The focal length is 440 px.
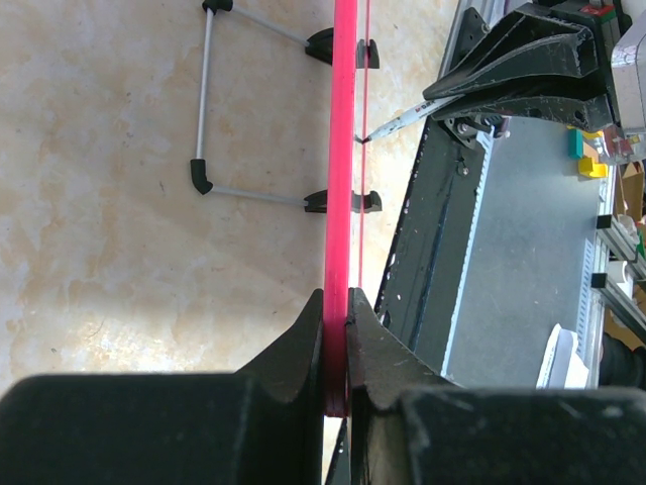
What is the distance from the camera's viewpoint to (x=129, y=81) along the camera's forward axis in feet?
0.985

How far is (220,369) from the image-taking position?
326 millimetres

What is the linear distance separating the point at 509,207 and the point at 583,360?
346 mm

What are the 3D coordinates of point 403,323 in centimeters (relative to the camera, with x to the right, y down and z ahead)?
(8.5, 8.5, 45.6)

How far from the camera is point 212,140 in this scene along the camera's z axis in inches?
13.23

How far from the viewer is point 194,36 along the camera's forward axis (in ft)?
1.093

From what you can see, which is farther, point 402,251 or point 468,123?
point 468,123

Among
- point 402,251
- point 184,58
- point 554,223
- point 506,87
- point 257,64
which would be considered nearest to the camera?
point 506,87

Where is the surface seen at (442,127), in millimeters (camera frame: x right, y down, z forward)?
(147, -141, 531)

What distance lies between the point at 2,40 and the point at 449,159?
44.0 centimetres

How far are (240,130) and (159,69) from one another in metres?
0.072

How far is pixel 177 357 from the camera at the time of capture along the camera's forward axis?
30.6 cm

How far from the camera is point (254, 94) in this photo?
1.192 ft

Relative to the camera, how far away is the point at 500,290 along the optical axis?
582 mm

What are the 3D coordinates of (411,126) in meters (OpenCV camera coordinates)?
(0.101, -0.132, 0.494)

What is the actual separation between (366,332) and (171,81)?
0.928 feet

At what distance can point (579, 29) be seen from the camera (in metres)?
0.215

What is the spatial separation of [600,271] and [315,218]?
70.3 cm

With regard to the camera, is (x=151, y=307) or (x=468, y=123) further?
(x=468, y=123)

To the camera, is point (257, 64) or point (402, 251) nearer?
point (257, 64)

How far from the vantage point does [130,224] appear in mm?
294

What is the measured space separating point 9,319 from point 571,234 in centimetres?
80.3

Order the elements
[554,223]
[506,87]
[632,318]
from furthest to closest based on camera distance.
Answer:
1. [632,318]
2. [554,223]
3. [506,87]
